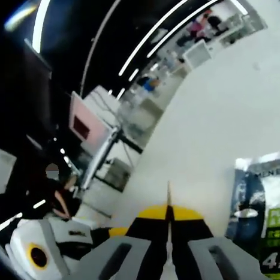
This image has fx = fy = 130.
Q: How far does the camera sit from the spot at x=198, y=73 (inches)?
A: 23.0 inches
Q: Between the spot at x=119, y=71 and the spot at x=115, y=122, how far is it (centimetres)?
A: 183.1 centimetres
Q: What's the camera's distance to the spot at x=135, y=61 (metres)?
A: 3.739 metres
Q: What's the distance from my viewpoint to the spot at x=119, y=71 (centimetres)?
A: 388.4 centimetres
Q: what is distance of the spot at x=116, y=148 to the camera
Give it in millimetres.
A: 1778 millimetres
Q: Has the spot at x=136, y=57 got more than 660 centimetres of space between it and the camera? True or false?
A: false
